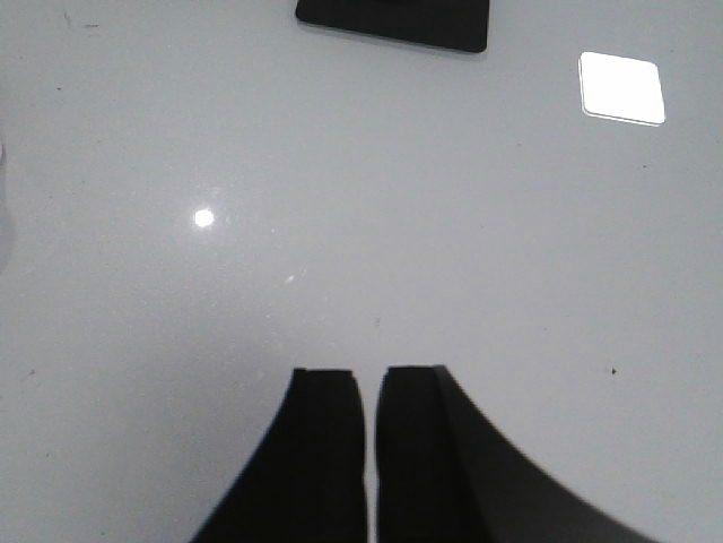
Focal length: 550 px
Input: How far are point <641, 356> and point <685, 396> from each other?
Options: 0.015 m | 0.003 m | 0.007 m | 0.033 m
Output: 0.033 m
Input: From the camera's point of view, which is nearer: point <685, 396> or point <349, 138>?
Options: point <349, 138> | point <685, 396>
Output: point <685, 396>
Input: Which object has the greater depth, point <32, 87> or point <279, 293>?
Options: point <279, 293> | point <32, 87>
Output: point <32, 87>
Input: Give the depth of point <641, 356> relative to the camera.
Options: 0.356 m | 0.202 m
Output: 0.356 m
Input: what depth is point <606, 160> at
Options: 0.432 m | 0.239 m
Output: 0.432 m
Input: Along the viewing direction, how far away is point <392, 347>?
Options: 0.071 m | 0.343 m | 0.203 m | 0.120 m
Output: 0.343 m
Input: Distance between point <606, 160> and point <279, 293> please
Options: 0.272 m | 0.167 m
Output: 0.272 m
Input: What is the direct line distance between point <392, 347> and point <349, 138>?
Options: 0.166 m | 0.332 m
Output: 0.166 m
